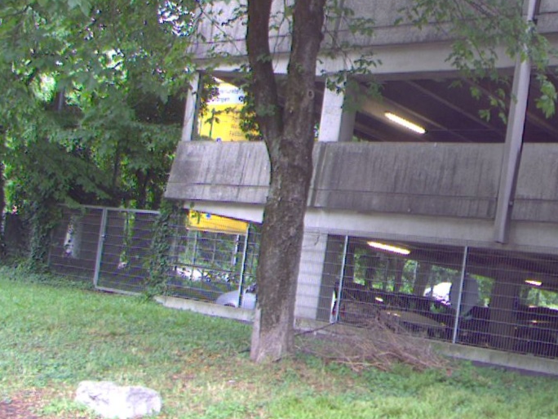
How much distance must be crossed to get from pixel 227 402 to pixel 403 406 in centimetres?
160

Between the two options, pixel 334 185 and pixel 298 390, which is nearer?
pixel 298 390

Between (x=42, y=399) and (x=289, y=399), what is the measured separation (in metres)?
2.07

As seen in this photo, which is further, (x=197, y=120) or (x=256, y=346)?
(x=197, y=120)

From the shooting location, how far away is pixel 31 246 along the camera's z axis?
21395 mm

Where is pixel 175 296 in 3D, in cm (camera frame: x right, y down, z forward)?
(-211, 179, 1782)

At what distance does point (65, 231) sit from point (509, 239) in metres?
15.0

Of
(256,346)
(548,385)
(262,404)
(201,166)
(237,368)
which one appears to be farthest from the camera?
(201,166)

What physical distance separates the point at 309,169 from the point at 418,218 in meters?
4.83

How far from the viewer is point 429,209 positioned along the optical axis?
13246mm

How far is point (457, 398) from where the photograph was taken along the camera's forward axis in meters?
7.62

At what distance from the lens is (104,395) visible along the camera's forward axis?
6761 millimetres

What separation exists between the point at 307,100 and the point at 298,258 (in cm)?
169

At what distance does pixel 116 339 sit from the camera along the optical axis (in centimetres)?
1103

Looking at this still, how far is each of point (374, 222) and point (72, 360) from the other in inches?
261

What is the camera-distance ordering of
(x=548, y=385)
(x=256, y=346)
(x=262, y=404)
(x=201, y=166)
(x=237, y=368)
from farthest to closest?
(x=201, y=166), (x=256, y=346), (x=548, y=385), (x=237, y=368), (x=262, y=404)

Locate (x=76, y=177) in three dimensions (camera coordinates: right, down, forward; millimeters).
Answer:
(-4689, -652, 21024)

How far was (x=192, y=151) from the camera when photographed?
1786 centimetres

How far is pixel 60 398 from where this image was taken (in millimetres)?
7383

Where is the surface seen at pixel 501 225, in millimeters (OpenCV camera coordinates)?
(3422, 197, 12188)

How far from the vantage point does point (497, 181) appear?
40.9 feet

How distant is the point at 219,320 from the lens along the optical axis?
15.3m

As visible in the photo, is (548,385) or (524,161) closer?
(548,385)
